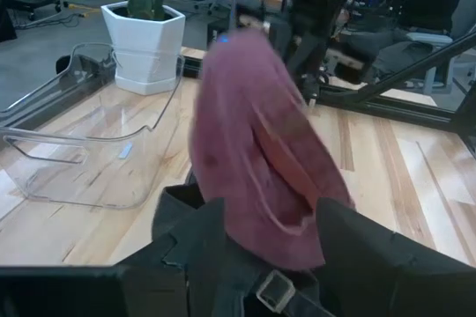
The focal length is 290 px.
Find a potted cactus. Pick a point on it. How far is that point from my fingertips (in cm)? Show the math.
Where the fingertips would meet: at (273, 211), depth ≈ 11.0 cm
Potted cactus: at (144, 22), depth ≈ 47.3 cm
Ahead = object depth - fingertip depth = 47.3 - 11.0 = 36.3 cm
Right of the fingertips ≈ -18.2 cm
Down from the fingertips ≈ -25.1 cm
Total distance = sqrt(ahead^2 + right^2 + down^2) = sqrt(36.3^2 + (-18.2)^2 + (-25.1)^2) = 47.7 cm
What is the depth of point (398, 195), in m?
0.412
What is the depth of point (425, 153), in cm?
51.1
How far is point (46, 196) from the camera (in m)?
0.326
